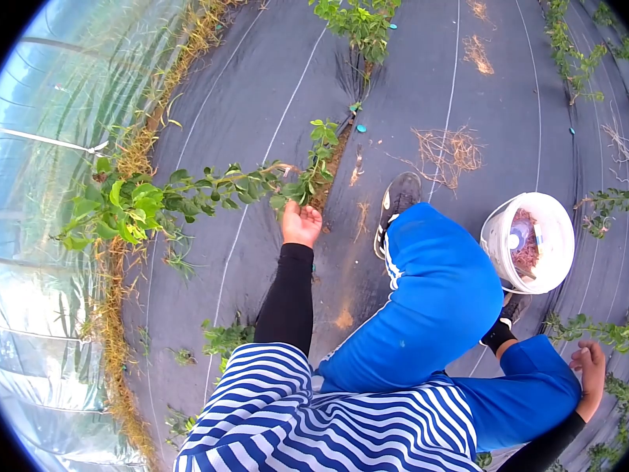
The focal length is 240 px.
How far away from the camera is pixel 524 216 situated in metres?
0.498

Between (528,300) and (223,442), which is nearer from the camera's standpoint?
(223,442)

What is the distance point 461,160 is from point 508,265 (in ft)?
1.241

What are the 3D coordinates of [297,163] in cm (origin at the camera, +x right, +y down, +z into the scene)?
(-5.4, -22.3, 71.5)

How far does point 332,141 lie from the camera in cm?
44.2

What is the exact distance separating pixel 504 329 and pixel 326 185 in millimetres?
695

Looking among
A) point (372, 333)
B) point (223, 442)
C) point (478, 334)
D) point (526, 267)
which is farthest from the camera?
point (526, 267)

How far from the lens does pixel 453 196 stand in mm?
645

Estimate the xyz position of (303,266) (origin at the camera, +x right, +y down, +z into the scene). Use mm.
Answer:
(-21, 56, 447)

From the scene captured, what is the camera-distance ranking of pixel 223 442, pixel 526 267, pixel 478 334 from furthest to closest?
pixel 526 267, pixel 478 334, pixel 223 442

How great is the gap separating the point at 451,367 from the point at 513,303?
0.936 feet

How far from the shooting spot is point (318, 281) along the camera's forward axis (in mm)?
735

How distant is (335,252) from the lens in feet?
2.384

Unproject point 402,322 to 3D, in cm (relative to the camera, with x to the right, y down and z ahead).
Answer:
(10.3, 10.3, 26.0)

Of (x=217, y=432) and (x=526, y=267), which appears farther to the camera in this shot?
(x=526, y=267)

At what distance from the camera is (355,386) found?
0.330 meters

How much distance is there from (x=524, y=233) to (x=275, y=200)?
2.042 feet

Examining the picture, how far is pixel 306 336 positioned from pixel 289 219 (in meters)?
0.237

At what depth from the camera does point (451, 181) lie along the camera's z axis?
2.102 feet

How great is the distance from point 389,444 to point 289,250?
368mm

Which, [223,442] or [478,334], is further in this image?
[478,334]

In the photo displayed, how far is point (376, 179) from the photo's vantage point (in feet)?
2.260

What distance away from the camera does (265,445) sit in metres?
0.140
